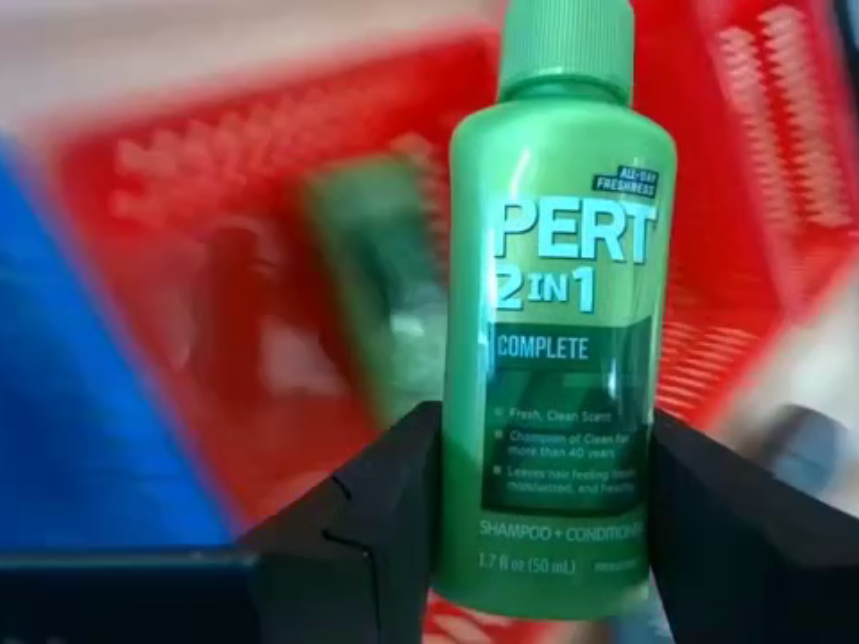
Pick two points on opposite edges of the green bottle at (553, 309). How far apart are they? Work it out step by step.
Actual size: about 3.2 cm
Edges: (450, 306), (661, 313)
Size in the image = sqrt((661 - 450)^2 + (313 - 306)^2) = 211 px
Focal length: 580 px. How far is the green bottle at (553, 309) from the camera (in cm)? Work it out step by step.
Distance = focal length * actual size / size in the image = 580 * 3.2 / 211 = 8.8 cm
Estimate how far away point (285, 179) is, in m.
0.164
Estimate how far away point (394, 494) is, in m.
0.070
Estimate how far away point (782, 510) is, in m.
0.066
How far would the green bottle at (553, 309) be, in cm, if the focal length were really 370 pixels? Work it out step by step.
Distance = focal length * actual size / size in the image = 370 * 3.2 / 211 = 5.6 cm
